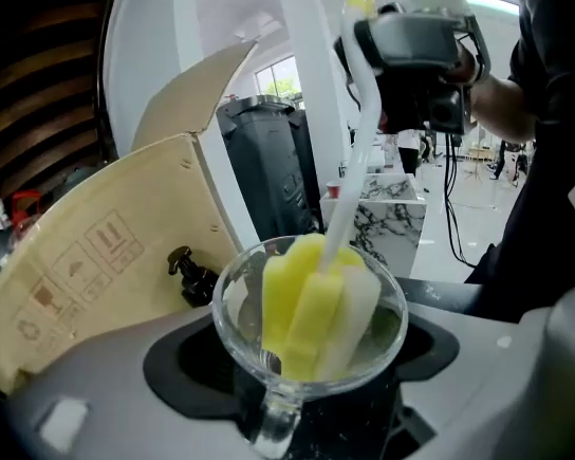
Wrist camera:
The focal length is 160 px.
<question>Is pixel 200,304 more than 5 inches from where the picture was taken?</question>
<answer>Yes.</answer>
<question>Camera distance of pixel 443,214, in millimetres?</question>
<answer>I'd say 1530 millimetres.</answer>
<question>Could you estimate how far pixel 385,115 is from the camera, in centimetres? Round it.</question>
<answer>It's 12 centimetres away.</answer>
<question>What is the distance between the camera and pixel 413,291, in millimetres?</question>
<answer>Depth: 196 millimetres.</answer>
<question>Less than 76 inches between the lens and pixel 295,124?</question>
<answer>Yes.</answer>
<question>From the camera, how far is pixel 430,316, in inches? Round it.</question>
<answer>It's 2 inches away.</answer>
